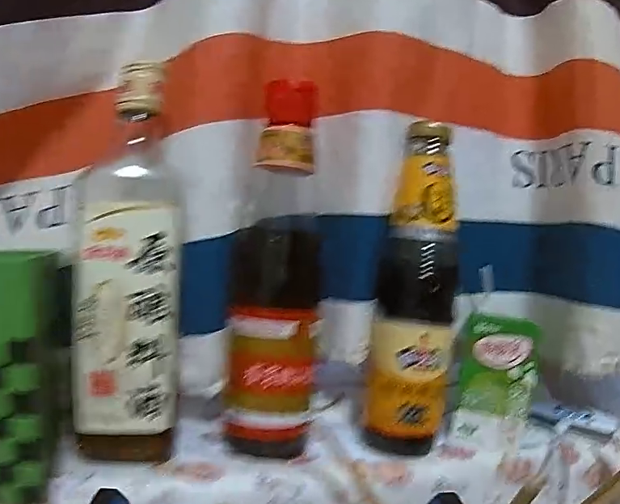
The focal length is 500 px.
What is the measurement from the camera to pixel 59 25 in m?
0.297

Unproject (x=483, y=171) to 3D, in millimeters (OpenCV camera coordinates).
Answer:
(149, -75, 409)

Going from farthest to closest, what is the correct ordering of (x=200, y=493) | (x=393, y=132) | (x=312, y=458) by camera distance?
(x=393, y=132) > (x=312, y=458) > (x=200, y=493)

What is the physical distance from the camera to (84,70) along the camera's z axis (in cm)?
33.3

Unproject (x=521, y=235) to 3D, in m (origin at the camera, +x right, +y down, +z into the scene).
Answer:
(0.192, -0.022, 0.426)

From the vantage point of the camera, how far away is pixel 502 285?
0.425m

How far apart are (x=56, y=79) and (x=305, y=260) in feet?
0.736

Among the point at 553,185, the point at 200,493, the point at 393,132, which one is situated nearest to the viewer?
the point at 200,493

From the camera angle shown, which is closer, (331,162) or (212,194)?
(212,194)

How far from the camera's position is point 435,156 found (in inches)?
13.74

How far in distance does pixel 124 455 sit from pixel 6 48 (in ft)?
0.924

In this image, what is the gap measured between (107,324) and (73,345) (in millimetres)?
26

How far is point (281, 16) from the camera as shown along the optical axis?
0.360 metres

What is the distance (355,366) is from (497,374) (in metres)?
0.121

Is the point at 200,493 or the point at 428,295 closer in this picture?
the point at 200,493

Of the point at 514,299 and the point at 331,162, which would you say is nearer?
the point at 331,162

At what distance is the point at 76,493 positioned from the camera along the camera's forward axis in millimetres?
235

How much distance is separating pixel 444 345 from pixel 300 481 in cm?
13.9

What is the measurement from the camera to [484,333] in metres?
0.382

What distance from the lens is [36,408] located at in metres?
0.208

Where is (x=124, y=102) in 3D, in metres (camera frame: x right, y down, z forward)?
(-0.111, -0.098, 0.286)

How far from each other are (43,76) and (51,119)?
0.036 m

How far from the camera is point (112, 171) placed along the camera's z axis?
10.92 inches
